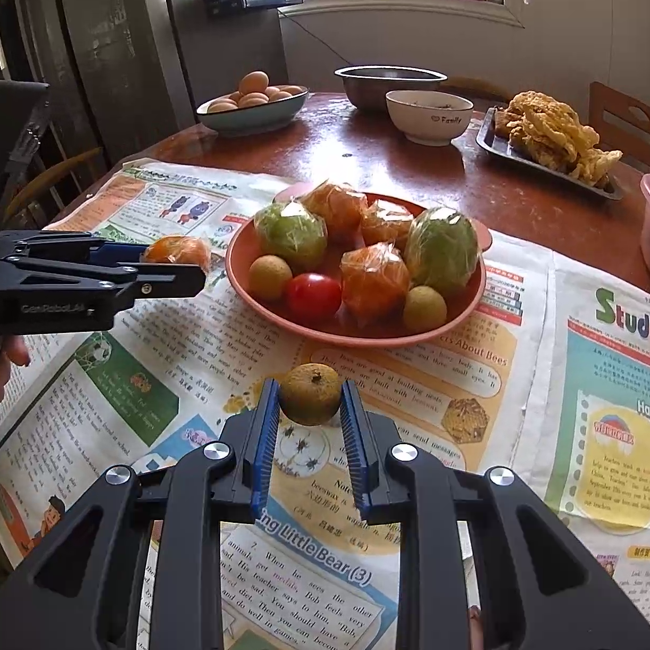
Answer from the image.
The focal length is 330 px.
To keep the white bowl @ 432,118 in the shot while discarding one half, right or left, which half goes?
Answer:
left
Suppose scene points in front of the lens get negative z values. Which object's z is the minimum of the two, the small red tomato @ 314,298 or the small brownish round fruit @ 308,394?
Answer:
the small red tomato
